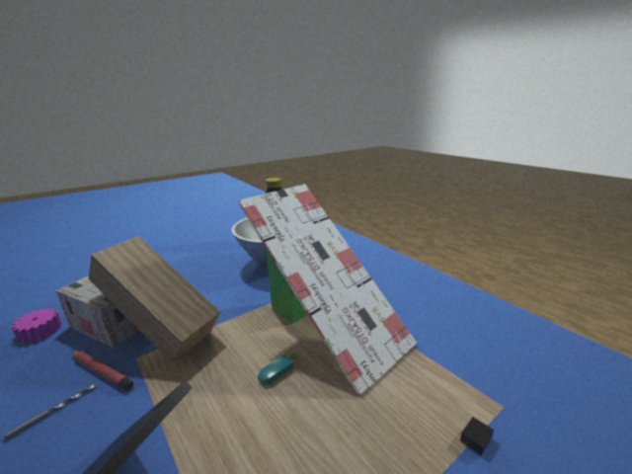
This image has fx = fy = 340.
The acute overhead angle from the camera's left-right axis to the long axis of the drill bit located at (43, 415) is 52°.
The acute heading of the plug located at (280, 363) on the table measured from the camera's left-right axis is 44°.
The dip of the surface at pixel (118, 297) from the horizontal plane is 90°.
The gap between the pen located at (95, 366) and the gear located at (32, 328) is 6.6 cm.
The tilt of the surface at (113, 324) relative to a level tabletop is 90°.
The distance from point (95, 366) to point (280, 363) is 20.7 cm.
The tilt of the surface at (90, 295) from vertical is 90°.
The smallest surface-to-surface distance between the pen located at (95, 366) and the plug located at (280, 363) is 13.1 cm.
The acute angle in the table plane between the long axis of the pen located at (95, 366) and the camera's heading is 60°.
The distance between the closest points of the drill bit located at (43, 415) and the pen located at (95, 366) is 1.0 cm.
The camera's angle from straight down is 68°.
